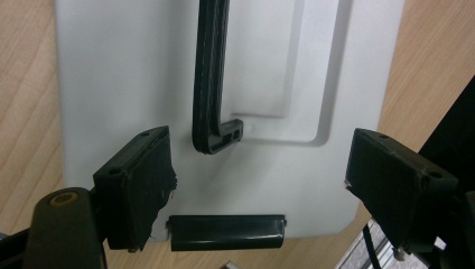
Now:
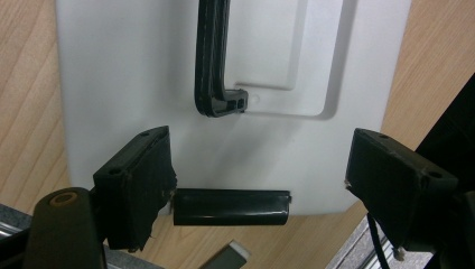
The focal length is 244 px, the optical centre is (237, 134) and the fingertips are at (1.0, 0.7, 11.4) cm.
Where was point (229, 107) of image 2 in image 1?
[225, 140]
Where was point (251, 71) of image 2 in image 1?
[246, 101]
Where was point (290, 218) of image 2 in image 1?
[286, 240]
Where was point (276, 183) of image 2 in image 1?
[271, 207]
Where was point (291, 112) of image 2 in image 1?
[286, 138]
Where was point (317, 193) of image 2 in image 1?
[312, 216]
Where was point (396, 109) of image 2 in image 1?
[386, 131]
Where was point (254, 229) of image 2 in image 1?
[250, 251]
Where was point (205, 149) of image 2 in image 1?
[202, 178]
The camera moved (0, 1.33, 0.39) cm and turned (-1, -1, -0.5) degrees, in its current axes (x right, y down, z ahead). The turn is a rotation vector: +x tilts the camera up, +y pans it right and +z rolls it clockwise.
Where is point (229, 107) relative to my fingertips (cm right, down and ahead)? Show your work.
In image 1: (225, 140)
Lens distortion: small
Without the rotation = (225, 140) rotated by (1, 1, 0.5) degrees = (229, 136)
Shift in y = 136 − 107 = 29 px
Pixels from centre = 136 − 134 = 2 px
Depth = (focal length × move down − pixels from centre × move ahead) ÷ shift = (244 × 1.33 − 2 × 0.39) ÷ 29 = (324.52 − 0.78) ÷ 29 = 323.74 ÷ 29 = 11.2 cm
Right of the camera = (x − centre x) × depth ÷ focal length = (229 − 237) × 11.2 ÷ 244 = -0.4 cm
Down from the camera = (y − centre y) × depth ÷ focal length = (107 − 134) × 11.2 ÷ 244 = -1.2 cm
From the fingertips = (right, down, depth) − fingertips = (-0.4, -1.2, 11.2) − (1.0, 0.7, 11.4) = (-1.4, -1.9, -0.2) cm
If I closed now, would that point be between the fingertips? no
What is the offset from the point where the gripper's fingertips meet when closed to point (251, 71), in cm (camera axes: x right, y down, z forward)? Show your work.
In image 1: (246, 101)
Lens distortion: small
Without the rotation = (246, 101) rotated by (1, 1, 0.5) degrees = (251, 97)
Shift in y = 97 − 71 = 26 px
Pixels from centre = 97 − 134 = -37 px
Depth = (focal length × move down − pixels from centre × move ahead) ÷ shift = (244 × 1.33 − (-37) × 0.39) ÷ 26 = (324.52 − (-14.43)) ÷ 26 = 338.95 ÷ 26 = 13.0 cm
Right of the camera = (x − centre x) × depth ÷ focal length = (251 − 237) × 13.0 ÷ 244 = 0.7 cm
Down from the camera = (y − centre y) × depth ÷ focal length = (71 − 134) × 13.0 ÷ 244 = -3.4 cm
From the fingertips = (right, down, depth) − fingertips = (0.7, -3.4, 13.0) − (1.0, 0.7, 11.4) = (-0.3, -4.1, 1.6) cm
If I closed now, would that point be between the fingertips? no
